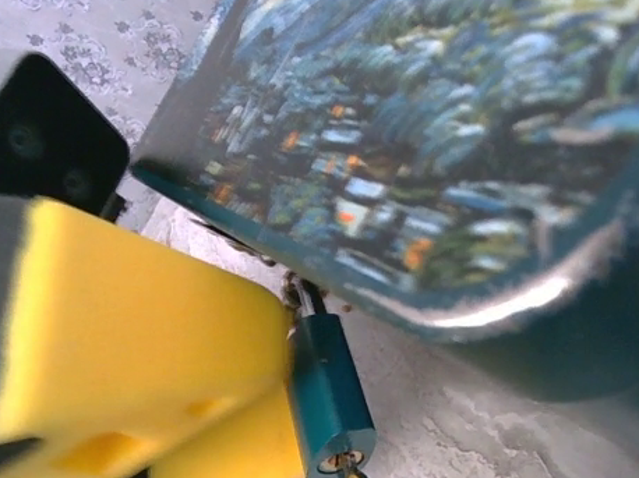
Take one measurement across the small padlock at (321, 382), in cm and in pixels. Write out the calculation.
Actual size ≈ 1.2 cm
Edge pixels: (289, 388), (358, 376)
Apparent size = sqrt((358 - 289)^2 + (388 - 376)^2) = 70 px
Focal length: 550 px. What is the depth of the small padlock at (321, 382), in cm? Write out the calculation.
Depth = focal length * actual size / apparent size = 550 * 1.2 / 70 = 9.4 cm
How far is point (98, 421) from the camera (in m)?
0.07
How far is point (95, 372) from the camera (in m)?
0.07
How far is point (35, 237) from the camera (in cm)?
7.2
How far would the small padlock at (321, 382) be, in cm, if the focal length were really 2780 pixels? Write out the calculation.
Depth = focal length * actual size / apparent size = 2780 * 1.2 / 70 = 47.7 cm
